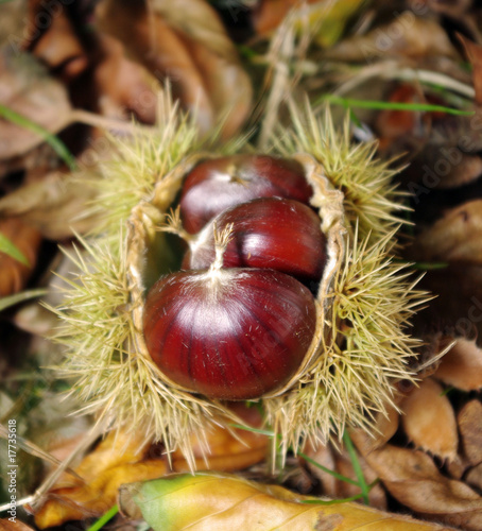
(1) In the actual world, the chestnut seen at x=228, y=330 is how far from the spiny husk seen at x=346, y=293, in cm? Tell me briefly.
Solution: Around 2.4 centimeters, point to point.
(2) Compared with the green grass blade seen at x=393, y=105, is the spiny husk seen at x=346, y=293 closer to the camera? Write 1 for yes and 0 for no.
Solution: 1
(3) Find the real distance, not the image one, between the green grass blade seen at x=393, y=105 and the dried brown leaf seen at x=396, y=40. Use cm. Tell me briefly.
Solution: ~2.5 centimeters
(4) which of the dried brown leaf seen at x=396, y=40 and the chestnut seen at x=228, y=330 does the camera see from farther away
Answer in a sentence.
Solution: I'd go with the dried brown leaf.
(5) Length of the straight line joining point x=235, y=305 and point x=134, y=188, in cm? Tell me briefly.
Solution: Around 4.0 centimeters.
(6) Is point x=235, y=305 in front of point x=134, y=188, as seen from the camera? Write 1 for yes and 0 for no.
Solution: 1
